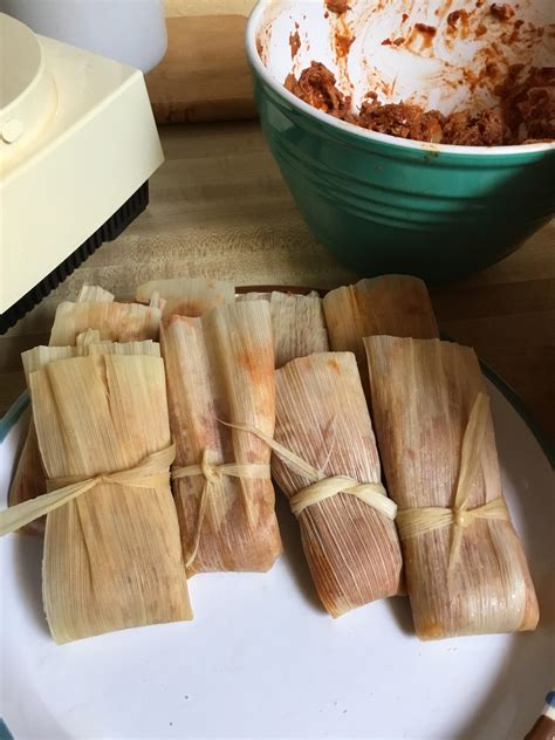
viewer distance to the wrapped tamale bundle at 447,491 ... 47 cm
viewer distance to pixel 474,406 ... 48 cm
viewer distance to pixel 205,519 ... 46 cm
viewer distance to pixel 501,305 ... 58 cm
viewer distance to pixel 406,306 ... 52 cm
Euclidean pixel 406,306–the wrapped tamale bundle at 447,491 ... 10 cm
